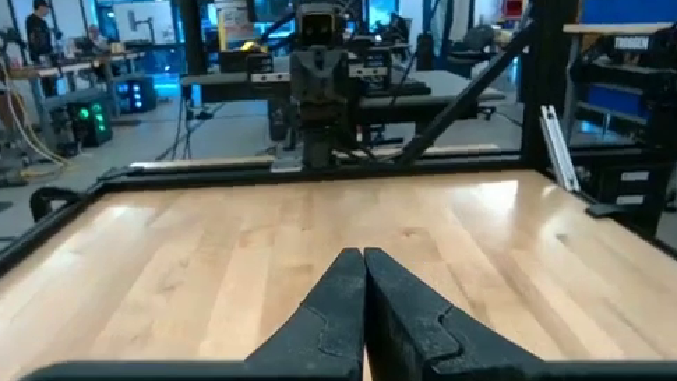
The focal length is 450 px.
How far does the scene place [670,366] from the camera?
0.119 ft

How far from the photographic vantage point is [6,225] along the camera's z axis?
273.5 centimetres

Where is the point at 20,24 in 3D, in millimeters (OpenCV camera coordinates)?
(-3127, -1631, 4322)

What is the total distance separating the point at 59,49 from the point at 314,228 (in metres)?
5.083

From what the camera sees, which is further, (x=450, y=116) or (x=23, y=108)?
(x=23, y=108)

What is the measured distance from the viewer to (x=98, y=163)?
149.71 inches

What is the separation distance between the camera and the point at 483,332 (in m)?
0.066

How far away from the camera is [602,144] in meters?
0.795

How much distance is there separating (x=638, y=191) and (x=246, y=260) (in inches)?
26.66

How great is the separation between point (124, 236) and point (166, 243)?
0.068 metres

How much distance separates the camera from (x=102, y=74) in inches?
202.45

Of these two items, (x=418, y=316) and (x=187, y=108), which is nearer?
(x=418, y=316)

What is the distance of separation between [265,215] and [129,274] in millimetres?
196

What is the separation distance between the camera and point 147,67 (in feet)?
17.898

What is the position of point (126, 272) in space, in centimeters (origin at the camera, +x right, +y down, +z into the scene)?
(-23.3, 9.0, 48.7)

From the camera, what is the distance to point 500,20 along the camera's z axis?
5691mm

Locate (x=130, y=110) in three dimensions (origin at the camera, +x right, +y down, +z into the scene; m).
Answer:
(-2.572, -0.982, 5.503)

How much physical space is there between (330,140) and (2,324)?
503 mm

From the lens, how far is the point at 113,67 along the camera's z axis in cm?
530.4

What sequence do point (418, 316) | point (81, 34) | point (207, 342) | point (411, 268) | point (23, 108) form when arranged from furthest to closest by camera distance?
point (81, 34) > point (23, 108) > point (411, 268) > point (207, 342) > point (418, 316)

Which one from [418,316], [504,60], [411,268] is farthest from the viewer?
[504,60]

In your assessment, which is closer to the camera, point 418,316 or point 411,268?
point 418,316

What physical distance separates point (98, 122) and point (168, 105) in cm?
128.1
